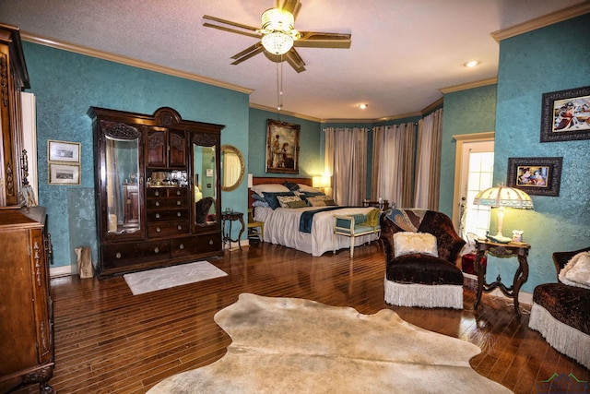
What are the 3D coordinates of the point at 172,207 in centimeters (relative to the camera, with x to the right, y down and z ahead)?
(-183, 15, 425)

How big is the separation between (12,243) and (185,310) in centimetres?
166

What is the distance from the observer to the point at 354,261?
477cm

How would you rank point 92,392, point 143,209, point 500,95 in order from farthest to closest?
point 143,209 → point 500,95 → point 92,392

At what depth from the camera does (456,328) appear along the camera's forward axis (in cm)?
262

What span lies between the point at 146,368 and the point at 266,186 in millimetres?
4711

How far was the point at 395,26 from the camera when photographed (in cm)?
311

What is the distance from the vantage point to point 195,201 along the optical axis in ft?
14.7

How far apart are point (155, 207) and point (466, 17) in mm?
4443

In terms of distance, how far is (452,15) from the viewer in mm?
2896

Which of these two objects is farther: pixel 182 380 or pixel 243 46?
pixel 243 46

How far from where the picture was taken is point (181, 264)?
172 inches

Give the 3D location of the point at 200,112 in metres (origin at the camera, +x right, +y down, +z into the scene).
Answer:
(-1.63, -1.47, 4.90)

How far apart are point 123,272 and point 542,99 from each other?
5.48m

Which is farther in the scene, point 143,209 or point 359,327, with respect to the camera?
point 143,209

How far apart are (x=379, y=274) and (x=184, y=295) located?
8.67ft

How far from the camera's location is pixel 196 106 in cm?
486

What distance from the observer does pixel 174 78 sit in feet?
15.0

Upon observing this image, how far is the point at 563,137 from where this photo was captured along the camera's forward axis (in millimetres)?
2891

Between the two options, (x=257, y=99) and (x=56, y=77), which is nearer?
(x=56, y=77)

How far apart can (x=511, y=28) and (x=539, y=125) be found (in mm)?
1135

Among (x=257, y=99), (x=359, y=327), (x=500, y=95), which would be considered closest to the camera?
(x=359, y=327)

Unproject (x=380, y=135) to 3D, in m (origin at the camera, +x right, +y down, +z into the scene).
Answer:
(2.33, -1.69, 7.75)
